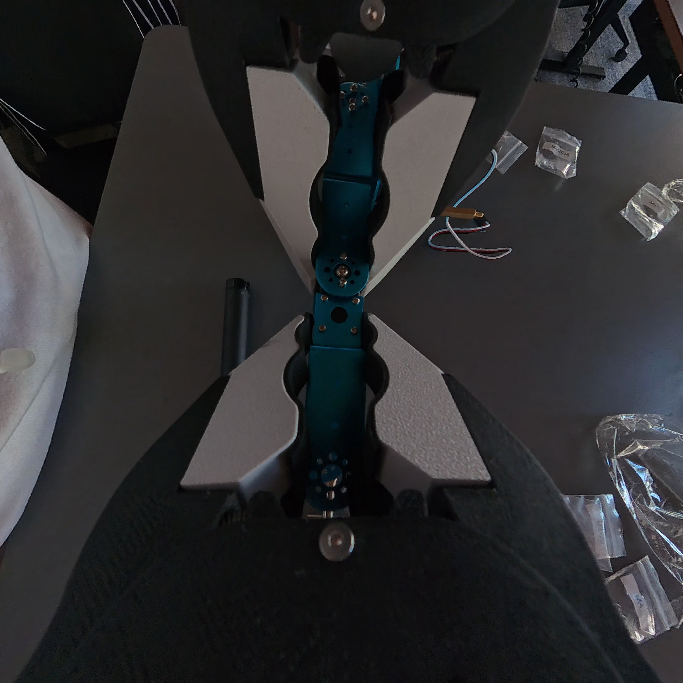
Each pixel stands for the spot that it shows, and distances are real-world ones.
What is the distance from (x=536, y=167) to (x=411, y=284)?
0.188 metres

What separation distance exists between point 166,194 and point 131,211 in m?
0.029

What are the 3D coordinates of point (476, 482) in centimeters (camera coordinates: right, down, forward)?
(3.0, 3.1, 6.3)

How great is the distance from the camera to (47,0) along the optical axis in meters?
0.631

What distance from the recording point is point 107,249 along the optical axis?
0.212 metres

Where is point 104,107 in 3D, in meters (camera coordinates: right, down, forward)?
(-0.681, -0.674, 0.825)

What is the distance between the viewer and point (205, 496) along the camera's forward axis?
6.1cm

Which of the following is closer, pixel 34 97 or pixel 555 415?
pixel 555 415

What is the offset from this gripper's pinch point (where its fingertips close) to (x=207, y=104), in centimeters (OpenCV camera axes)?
(-11.8, -19.7, 10.1)

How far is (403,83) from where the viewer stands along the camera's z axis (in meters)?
0.096

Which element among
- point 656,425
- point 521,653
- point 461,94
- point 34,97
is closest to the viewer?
point 521,653

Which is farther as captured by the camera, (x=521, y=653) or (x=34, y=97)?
(x=34, y=97)

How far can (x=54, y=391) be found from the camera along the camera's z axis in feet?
0.572

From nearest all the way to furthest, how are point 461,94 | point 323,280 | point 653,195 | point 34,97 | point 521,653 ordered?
point 521,653 < point 461,94 < point 323,280 < point 653,195 < point 34,97

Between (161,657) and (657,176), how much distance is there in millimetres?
484

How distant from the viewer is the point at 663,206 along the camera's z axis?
28.5cm

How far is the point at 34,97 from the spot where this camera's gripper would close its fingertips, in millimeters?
1162

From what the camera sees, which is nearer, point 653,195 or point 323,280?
point 323,280

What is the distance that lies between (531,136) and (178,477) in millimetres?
401

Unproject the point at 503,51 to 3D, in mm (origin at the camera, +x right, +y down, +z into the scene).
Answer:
(43, -78, 77)

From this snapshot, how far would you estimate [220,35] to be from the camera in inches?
3.02

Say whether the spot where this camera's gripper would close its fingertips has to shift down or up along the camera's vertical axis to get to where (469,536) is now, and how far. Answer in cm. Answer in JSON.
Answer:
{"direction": "down", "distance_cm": 4.8}

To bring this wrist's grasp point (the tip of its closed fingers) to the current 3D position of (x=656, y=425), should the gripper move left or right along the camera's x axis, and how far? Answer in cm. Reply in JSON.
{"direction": "right", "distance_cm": 24.1}

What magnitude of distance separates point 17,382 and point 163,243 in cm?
12.3

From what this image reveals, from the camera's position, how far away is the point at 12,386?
0.485 ft

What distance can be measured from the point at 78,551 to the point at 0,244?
0.586 ft

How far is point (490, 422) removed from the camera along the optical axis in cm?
7.7
